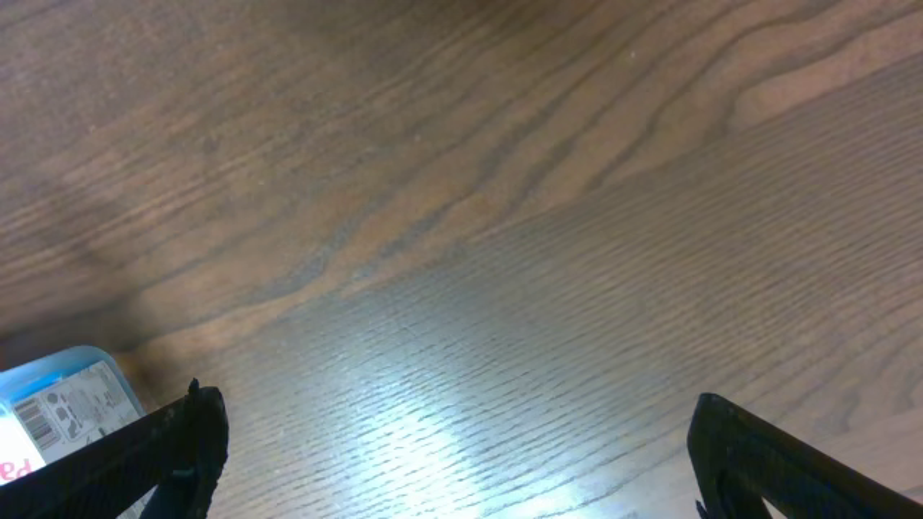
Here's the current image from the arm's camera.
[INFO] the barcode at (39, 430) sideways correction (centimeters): left by 18.7
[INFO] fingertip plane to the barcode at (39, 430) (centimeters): 8.3
